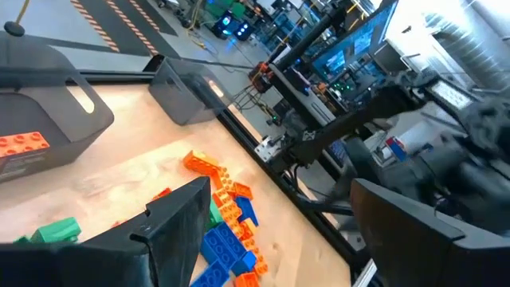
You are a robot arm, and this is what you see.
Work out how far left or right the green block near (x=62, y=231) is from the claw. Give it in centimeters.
20.6 cm left, approximately.
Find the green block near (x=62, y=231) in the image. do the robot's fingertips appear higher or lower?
The robot's fingertips are higher in the image.
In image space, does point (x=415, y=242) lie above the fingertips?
No.
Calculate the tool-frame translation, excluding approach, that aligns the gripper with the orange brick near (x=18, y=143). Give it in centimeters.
You'd move 27.8 cm left and 4.0 cm down.
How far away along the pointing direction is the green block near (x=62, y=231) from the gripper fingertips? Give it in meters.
About 0.114 m.
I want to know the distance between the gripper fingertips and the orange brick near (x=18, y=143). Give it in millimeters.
329 mm.
